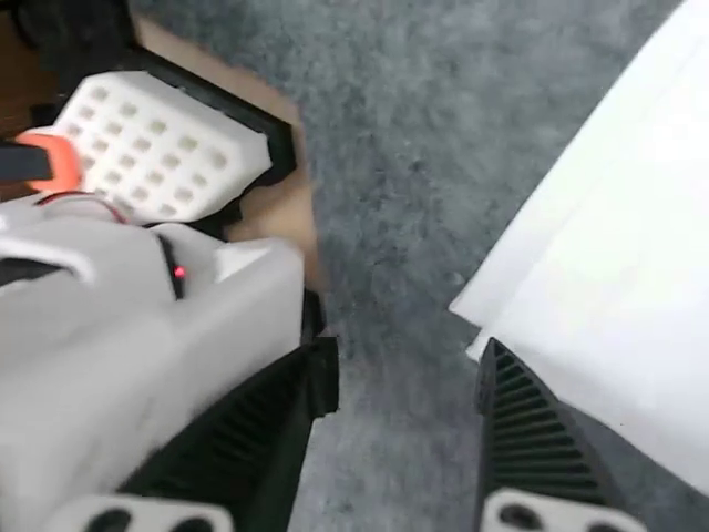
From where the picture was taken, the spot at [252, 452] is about 0.090m away.
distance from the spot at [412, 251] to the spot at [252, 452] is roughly 0.075m
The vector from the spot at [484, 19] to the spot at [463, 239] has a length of 0.055m.
